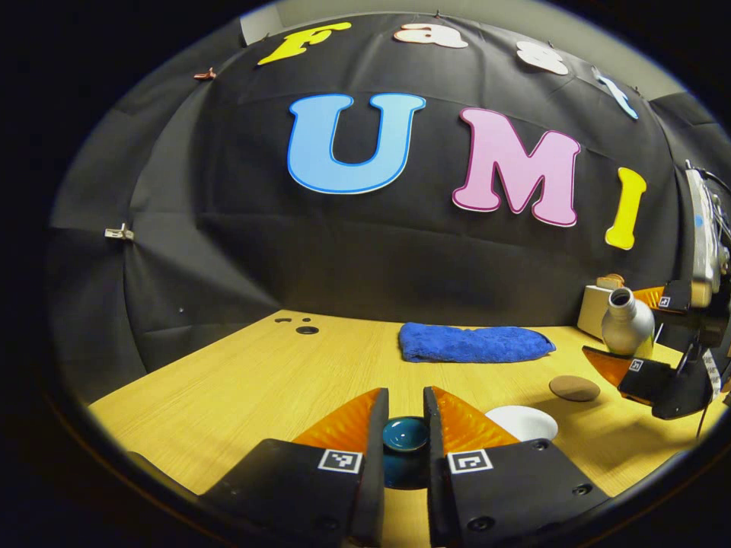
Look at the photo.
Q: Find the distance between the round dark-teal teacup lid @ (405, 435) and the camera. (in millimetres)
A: Around 91 mm
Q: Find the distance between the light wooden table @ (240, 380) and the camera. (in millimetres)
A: Around 278 mm
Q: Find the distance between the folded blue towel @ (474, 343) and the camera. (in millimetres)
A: Around 430 mm
